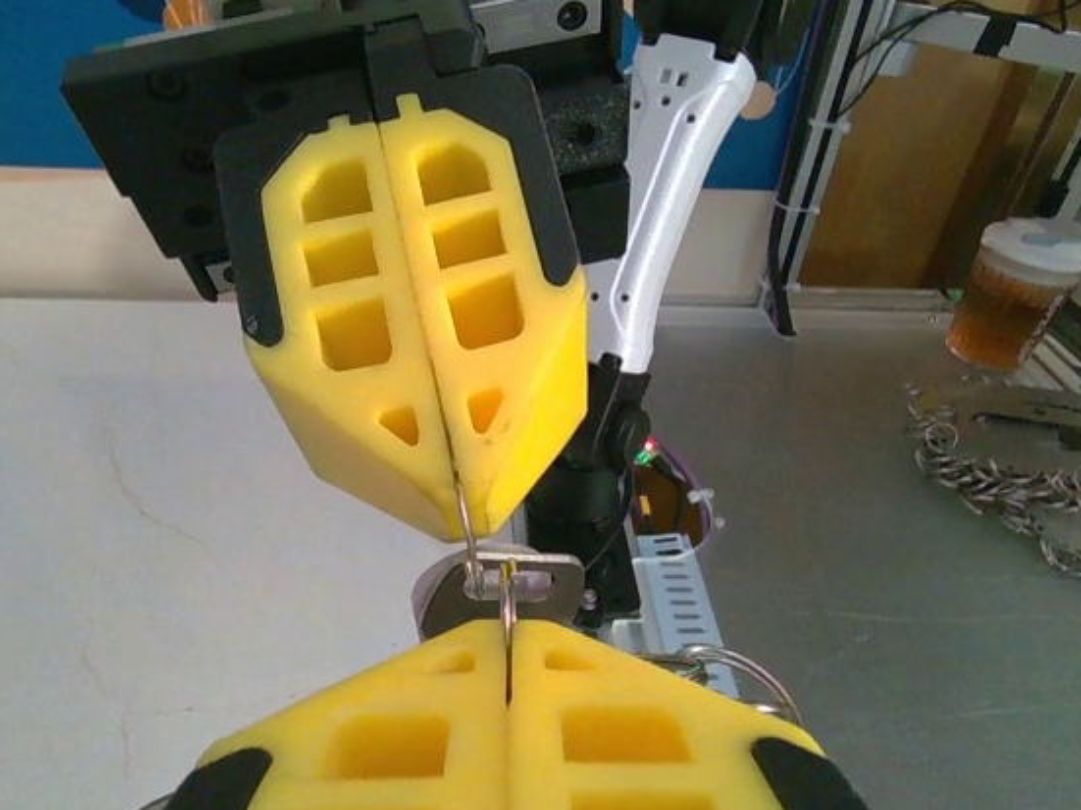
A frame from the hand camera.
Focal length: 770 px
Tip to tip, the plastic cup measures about 142 mm.
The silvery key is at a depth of 117 mm.
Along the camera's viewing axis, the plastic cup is 690 mm out.
